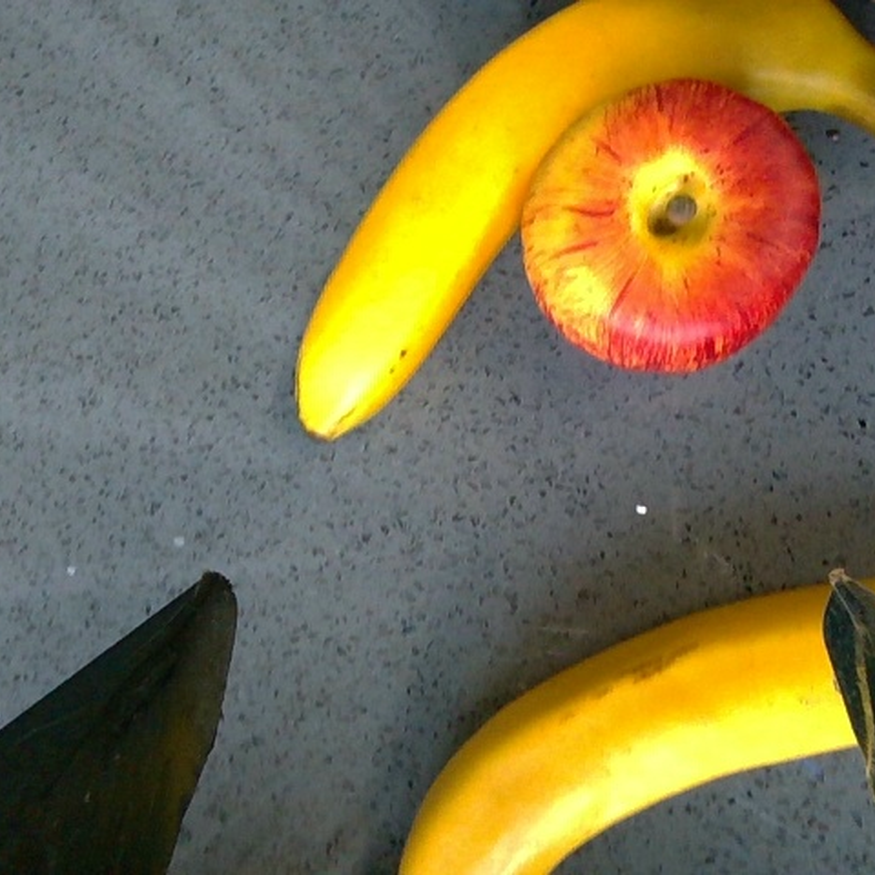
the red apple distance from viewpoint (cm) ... 16.6
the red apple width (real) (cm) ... 6.5
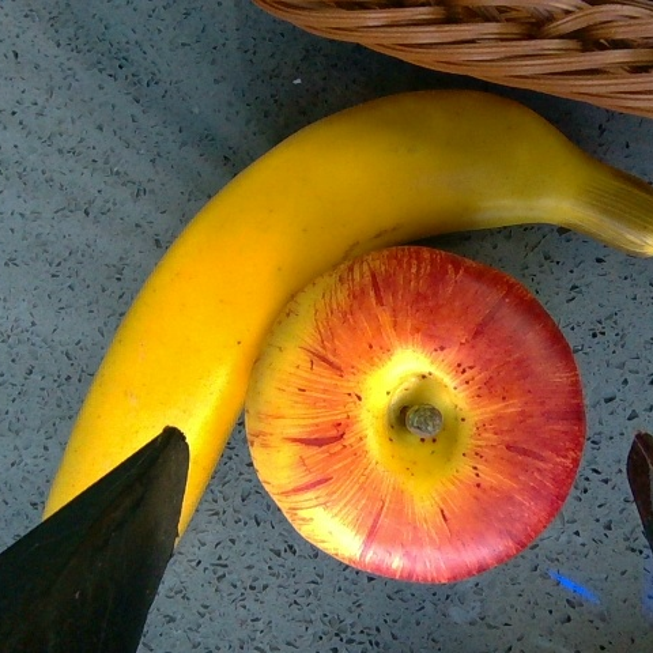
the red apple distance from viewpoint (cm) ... 10.0
